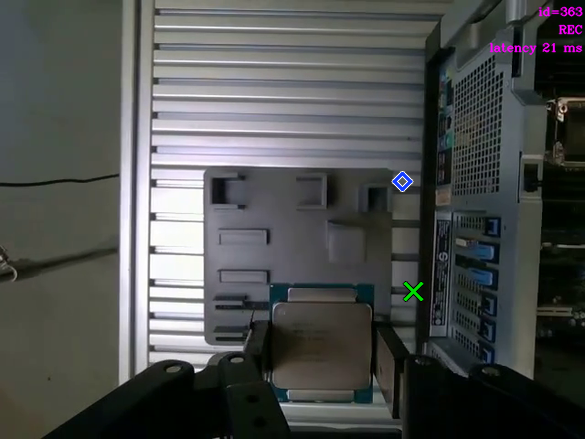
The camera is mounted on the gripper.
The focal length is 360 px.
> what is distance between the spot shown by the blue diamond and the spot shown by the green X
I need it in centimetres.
12.9
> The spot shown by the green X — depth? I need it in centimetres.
42.4
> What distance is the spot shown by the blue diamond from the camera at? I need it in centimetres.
42.0
